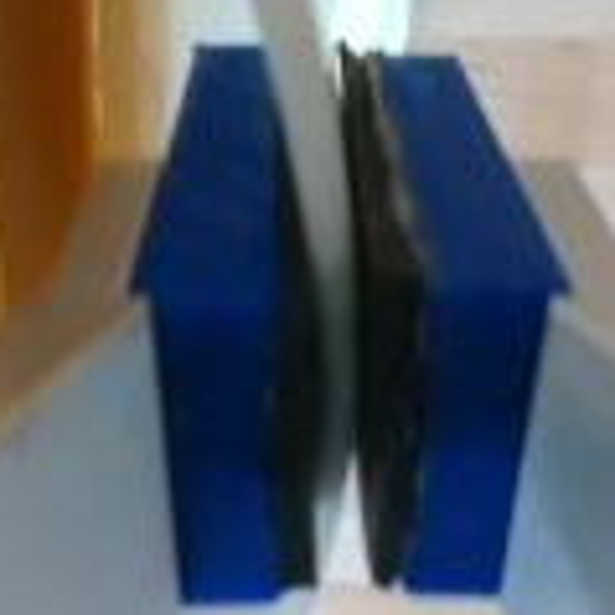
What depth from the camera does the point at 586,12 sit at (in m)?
0.304

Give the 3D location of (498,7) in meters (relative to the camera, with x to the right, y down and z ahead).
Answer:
(0.092, -0.108, 0.309)

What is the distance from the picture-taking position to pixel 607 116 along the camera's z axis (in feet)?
1.038

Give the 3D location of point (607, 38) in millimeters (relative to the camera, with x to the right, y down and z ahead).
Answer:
(142, -95, 306)

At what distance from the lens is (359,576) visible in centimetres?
34.5

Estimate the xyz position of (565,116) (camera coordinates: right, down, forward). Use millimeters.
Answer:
(127, -71, 319)

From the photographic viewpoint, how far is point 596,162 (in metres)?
0.324

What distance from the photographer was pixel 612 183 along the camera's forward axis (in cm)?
32.7

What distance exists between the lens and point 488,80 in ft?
1.047

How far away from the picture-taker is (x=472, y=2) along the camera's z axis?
0.311m

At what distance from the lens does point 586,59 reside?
1.016 feet

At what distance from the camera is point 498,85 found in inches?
12.56
